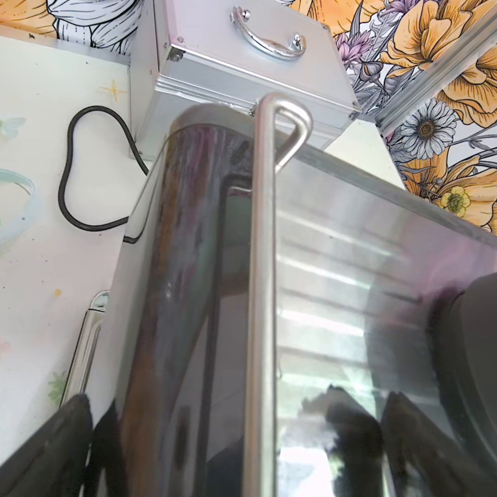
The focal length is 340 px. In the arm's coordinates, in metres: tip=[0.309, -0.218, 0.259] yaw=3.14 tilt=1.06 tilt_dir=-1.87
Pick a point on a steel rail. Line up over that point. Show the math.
Steel rail: at (262, 295)
Spot straight below the gripper: (105, 426)
Offset right in the picture ≈ -0.009 m (as if seen from straight overhead; perspective puts the point's pixel right of the landing spot)
Offset up in the picture ≈ 0.023 m
Picture right, in the arm's axes = (cos(yaw), sin(yaw)) = (cos(3.14), sin(3.14)) = (-1.000, 0.002)
Picture up, in the arm's axes = (-sin(yaw), cos(yaw)) = (-0.002, -1.000)
Move = offset right × picture right + offset up × picture up = -0.009 × (-1.000, 0.002) + 0.023 × (-0.002, -1.000) = (0.009, -0.023) m
Target = tip + move = (0.309, -0.218) + (0.009, -0.023) = (0.318, -0.241) m
Distance to move = √(0.009² + (-0.023)²) = 0.025 m
Lined up before the move (within 0.02 m)? 0.025 ≥ 0.02, so no
